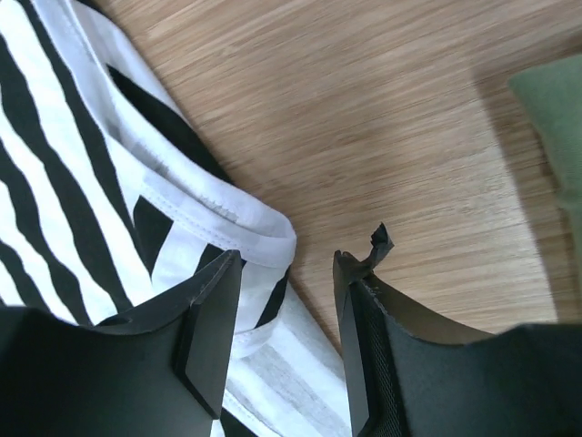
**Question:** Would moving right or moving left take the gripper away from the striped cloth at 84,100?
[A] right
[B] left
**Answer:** A

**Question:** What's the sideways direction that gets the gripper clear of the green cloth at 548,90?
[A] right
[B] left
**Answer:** B

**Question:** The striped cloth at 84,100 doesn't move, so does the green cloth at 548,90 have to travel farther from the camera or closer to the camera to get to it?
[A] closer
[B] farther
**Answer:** B

